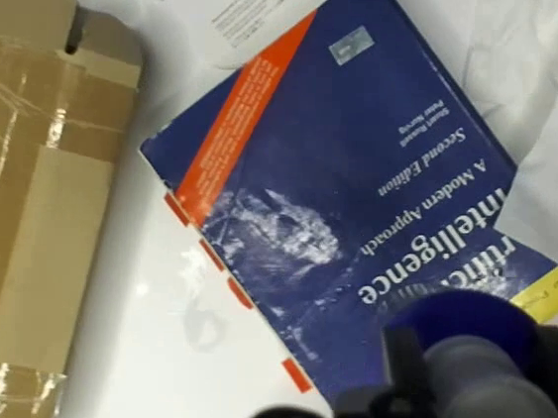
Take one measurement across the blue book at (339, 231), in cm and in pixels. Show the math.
True size: about 18.1 cm
Opposite edges: (249, 298), (485, 125)
Size in the image = sqrt((485 - 249)^2 + (298 - 125)^2) = 293 px
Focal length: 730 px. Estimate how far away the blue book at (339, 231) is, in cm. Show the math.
Depth = focal length * true size / size in the image = 730 * 18.1 / 293 = 45.1 cm
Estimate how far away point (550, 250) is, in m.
0.441
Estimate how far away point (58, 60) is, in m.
0.431
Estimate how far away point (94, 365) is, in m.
0.515
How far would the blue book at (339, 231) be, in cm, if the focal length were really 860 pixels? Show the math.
Depth = focal length * true size / size in the image = 860 * 18.1 / 293 = 53.1 cm
